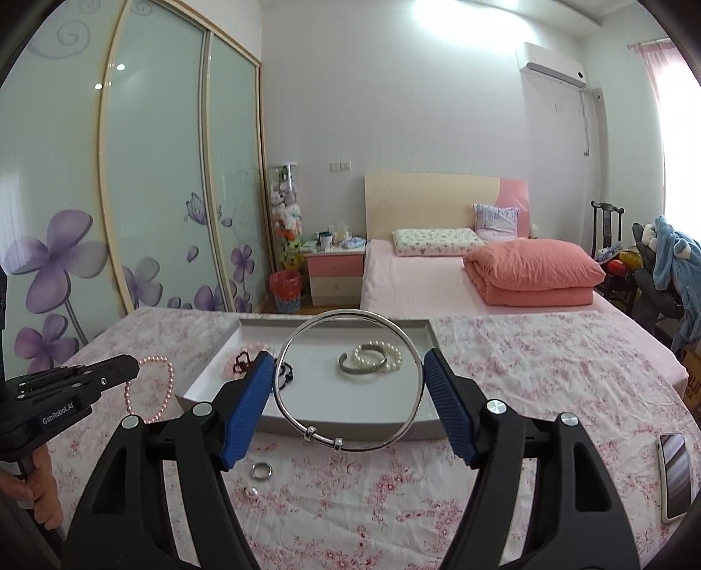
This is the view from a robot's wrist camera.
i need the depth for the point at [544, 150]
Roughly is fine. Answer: 1.8 metres
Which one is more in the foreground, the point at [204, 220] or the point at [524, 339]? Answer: the point at [524, 339]
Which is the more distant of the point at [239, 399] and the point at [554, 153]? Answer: the point at [554, 153]
